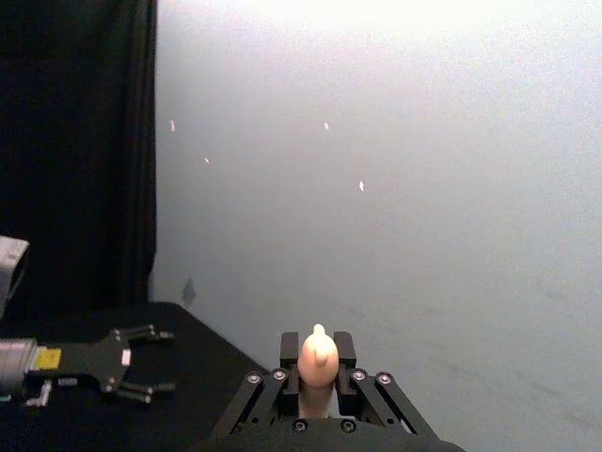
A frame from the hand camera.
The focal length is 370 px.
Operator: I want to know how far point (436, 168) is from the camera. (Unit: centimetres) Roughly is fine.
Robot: 44 centimeters
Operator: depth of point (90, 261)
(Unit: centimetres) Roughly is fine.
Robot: 98 centimeters
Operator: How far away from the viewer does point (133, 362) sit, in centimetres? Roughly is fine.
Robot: 67 centimeters
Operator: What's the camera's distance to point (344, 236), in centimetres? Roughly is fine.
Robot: 55 centimeters
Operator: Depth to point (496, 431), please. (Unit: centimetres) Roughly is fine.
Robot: 40 centimeters
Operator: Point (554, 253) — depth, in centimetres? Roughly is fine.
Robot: 36 centimeters
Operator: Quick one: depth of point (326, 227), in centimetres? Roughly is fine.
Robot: 58 centimeters
